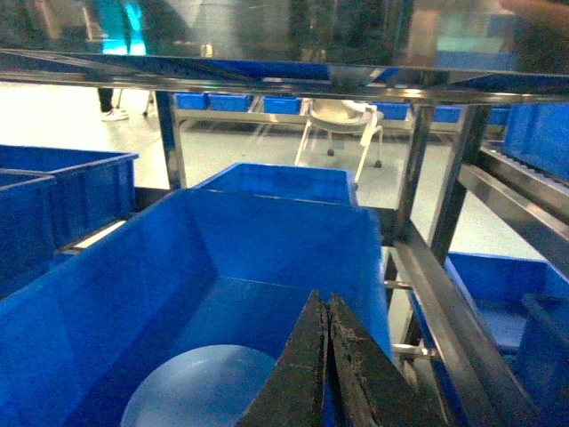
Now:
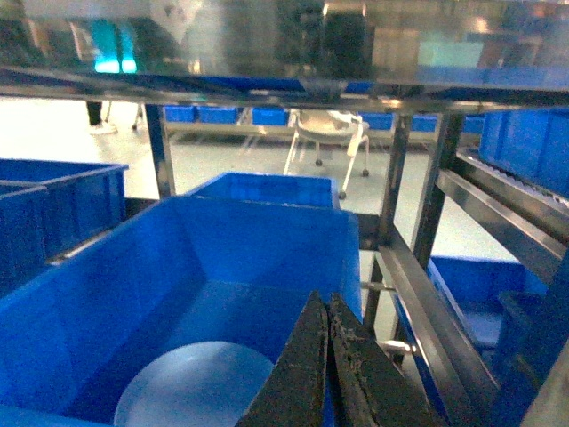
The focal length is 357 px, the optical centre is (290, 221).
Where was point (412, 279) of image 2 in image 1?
[430, 278]
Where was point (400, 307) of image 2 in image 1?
[417, 307]
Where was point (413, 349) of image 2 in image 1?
[432, 352]
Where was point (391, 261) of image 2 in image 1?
[407, 258]
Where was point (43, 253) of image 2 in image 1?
[51, 243]
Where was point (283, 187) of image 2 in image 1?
[296, 178]
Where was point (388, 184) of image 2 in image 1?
[405, 177]
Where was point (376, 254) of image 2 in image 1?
[391, 251]
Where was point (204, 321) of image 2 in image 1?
[214, 320]
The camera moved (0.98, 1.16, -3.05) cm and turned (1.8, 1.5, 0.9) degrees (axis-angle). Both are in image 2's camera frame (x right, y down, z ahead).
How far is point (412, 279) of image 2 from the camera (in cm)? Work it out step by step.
Match in image 1: (430, 278)
Lens distortion: small
Without the rotation = (430, 278) rotated by (-1.8, -1.5, -0.9) degrees = (421, 287)
Shift in x = 421 - 412 = 9 px, too small to triangulate
Depth ≈ 78.8 cm
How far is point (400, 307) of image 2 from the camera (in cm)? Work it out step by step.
Match in image 1: (417, 307)
Lens distortion: small
Without the rotation = (417, 307) rotated by (-1.8, -1.5, -0.9) degrees = (409, 316)
Shift in x = 409 - 400 = 9 px, too small to triangulate
Depth ≈ 74.7 cm
